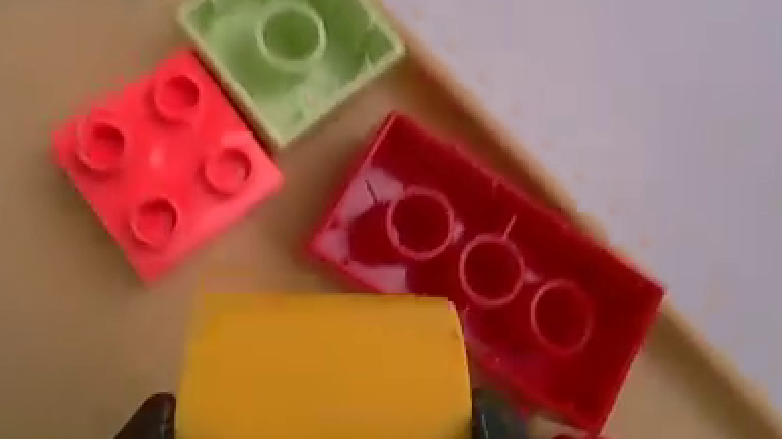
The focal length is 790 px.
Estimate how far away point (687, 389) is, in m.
0.176
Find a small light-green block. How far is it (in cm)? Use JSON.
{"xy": [292, 37], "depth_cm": 15.8}
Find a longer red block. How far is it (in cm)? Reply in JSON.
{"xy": [485, 259], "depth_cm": 15.4}
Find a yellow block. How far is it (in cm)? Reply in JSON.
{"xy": [323, 411], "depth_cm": 8.5}
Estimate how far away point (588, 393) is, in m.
0.150
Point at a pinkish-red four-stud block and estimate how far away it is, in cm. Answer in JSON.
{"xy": [167, 162], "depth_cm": 14.4}
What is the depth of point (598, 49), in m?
0.191
